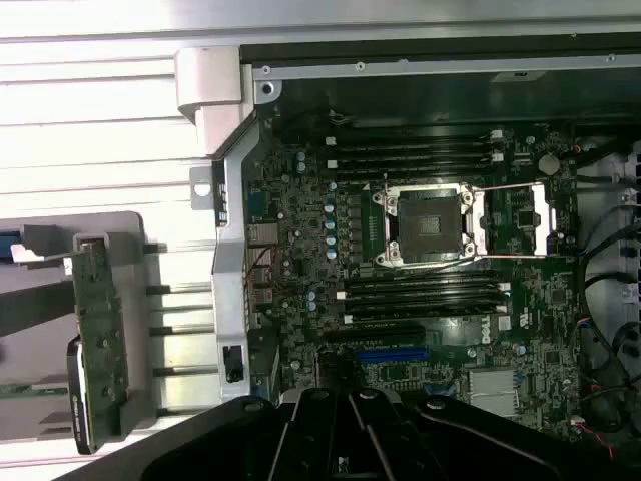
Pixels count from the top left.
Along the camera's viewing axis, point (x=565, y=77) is 23.4cm out.
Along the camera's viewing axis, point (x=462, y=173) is 35.9cm out.
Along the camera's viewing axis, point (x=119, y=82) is 36.6cm out.
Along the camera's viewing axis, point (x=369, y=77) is 21.3cm out.
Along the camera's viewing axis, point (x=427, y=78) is 21.9cm out.
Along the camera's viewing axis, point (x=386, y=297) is 36.1cm out.
